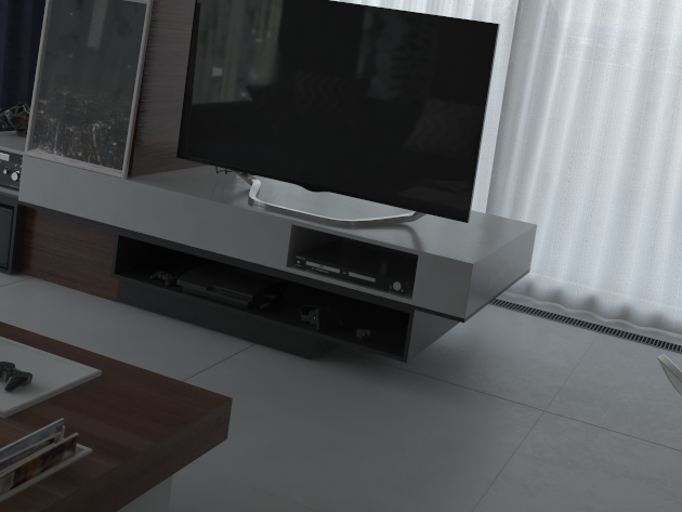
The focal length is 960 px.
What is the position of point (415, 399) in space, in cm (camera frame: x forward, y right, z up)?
(333, 25, -48)

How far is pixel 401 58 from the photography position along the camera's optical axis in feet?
11.0

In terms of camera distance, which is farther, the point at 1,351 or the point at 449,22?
the point at 449,22

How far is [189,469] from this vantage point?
2679 millimetres

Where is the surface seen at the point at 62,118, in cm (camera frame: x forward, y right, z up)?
(381, -111, 55)

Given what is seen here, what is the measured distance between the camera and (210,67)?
12.1 ft

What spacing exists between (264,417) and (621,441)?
3.84 feet

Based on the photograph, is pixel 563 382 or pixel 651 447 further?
pixel 563 382

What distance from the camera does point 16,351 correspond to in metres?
2.39

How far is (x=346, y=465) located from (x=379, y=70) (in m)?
1.38

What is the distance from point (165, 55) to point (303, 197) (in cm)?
79

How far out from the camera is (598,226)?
4486 mm

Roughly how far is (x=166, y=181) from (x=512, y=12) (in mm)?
1889

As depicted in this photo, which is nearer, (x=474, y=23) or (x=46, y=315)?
(x=474, y=23)

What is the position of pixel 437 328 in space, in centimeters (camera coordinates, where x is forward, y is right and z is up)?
(357, 36, -26)

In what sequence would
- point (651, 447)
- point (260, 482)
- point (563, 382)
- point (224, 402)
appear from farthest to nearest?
point (563, 382) > point (651, 447) > point (260, 482) > point (224, 402)

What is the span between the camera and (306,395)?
128 inches

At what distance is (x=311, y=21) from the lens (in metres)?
3.47

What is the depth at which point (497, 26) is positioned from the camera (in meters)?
3.18

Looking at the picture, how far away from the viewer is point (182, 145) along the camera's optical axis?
381 cm

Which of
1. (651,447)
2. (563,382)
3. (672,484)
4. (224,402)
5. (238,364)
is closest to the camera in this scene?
(224,402)

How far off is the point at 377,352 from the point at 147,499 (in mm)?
1284

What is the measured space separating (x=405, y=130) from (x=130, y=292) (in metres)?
1.29
